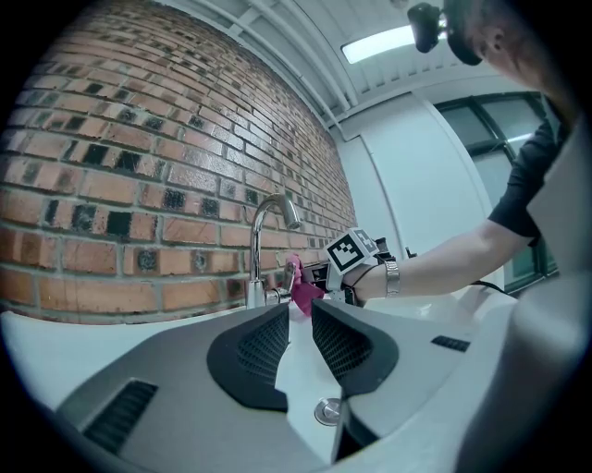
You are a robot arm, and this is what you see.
Input: Range to the cloth seen at (300, 291)?
Output: 317 mm
Input: Distance of the surface at (182, 297) relative to the cloth seen at (300, 291)?
Output: 249 mm
Input: How far apart are the faucet seen at (255, 249) and the surface at (391, 203) in real space, point to point?
Output: 1481 mm
Input: What distance separates the surface at (230, 175) from the surface at (271, 244)?
Output: 230 mm
